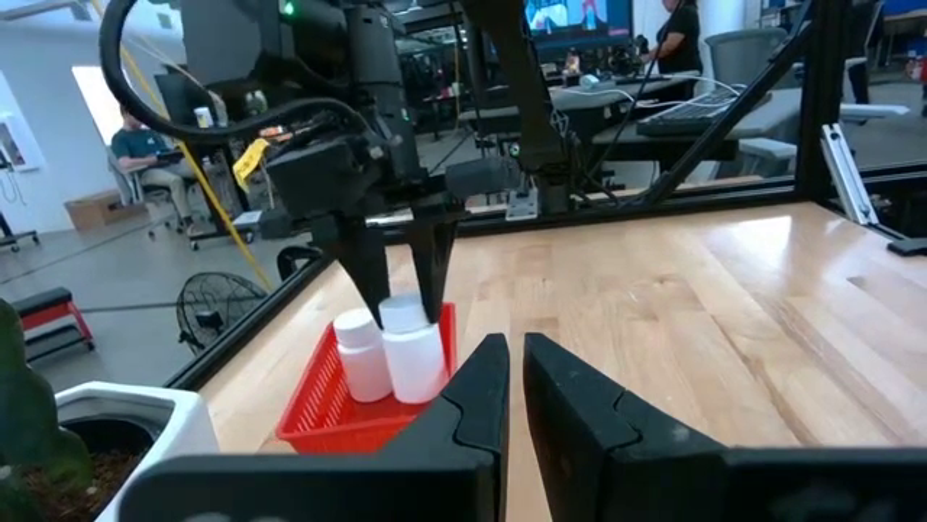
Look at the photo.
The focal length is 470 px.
how much the gripper must go left-right, up-down and front-back for touching the red basket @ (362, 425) (mm)?
Answer: The move is 73 mm left, 127 mm down and 131 mm forward.
Is the round white cap @ (358, 334) further left than the gripper is?
Answer: Yep.
Estimate the distance from the camera to the round white cap @ (358, 334). Answer in mm.
Answer: That's 363 mm.
